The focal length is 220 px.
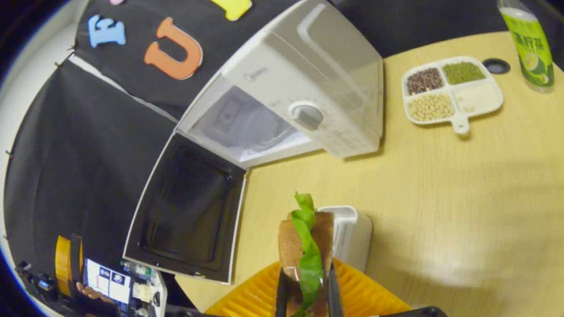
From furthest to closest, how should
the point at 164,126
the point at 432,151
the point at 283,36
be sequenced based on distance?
the point at 164,126 > the point at 432,151 > the point at 283,36

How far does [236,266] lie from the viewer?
0.430m

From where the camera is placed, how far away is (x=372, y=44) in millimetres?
452

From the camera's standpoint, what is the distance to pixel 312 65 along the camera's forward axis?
223 mm

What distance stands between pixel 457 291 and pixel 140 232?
1.709 ft

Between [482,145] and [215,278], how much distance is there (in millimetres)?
547

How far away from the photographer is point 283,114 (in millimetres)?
278

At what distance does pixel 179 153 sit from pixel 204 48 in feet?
1.401

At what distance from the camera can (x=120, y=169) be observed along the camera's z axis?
1.007 metres

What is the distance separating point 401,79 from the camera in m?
0.348

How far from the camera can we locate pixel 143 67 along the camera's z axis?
68.4 centimetres

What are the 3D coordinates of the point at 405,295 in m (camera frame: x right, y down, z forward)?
(0.132, 0.167, 0.159)

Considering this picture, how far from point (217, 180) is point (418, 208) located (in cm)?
46.8

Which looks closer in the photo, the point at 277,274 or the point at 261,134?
the point at 277,274

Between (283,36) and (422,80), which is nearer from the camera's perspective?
(283,36)

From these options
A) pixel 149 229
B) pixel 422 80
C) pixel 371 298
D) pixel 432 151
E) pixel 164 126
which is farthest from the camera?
pixel 164 126

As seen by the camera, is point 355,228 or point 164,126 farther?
point 164,126

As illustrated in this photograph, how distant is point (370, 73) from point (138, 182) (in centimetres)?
126.3

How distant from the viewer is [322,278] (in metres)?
0.101

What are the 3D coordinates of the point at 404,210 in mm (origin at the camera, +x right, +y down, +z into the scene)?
(151, 71, 227)

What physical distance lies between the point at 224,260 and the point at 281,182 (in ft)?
0.798

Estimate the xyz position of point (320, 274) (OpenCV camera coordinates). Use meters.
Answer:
(0.020, 0.073, 0.102)

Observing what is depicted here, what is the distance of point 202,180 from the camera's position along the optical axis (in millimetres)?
514
